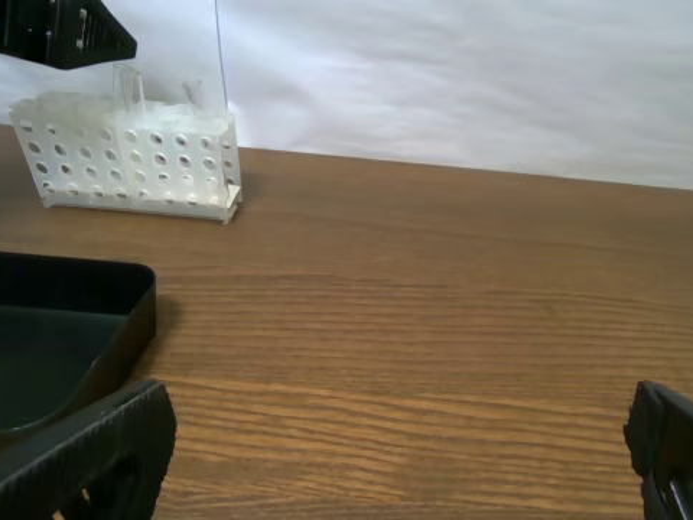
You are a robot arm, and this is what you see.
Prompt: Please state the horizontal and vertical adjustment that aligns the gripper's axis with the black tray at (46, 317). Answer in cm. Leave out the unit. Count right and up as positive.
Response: -25.4, -11.7

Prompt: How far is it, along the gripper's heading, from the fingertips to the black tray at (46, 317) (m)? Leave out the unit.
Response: 0.197

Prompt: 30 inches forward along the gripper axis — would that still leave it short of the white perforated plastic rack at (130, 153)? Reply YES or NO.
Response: NO

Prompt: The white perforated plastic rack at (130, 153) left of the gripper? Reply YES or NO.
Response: YES

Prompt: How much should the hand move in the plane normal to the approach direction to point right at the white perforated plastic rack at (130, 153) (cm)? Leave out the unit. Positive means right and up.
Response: -24.9, -4.0

